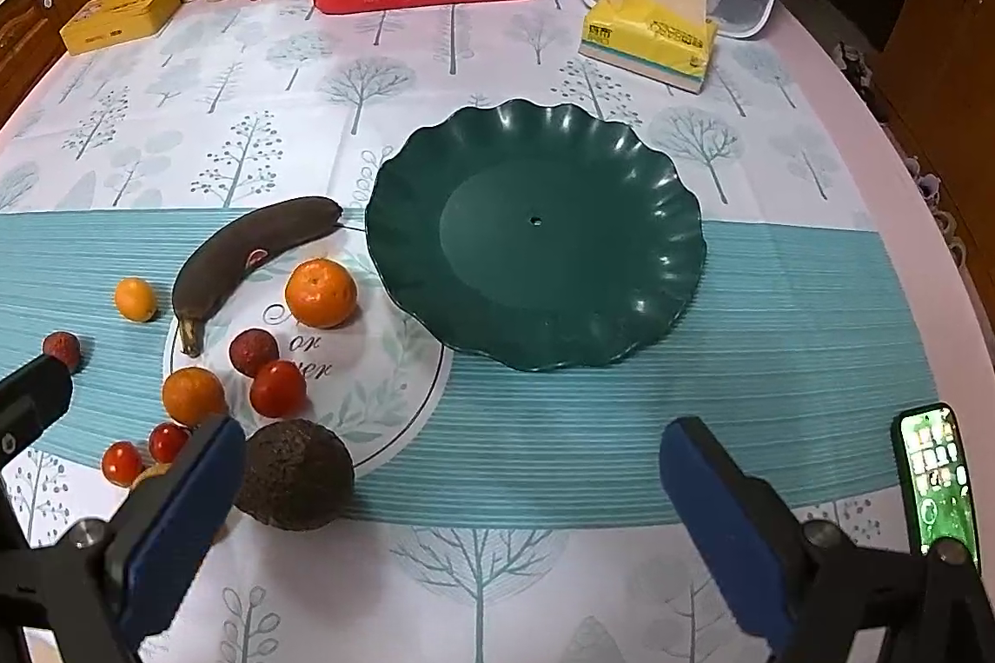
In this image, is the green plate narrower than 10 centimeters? No
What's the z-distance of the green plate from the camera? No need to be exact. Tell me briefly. It's about 40 centimeters away.
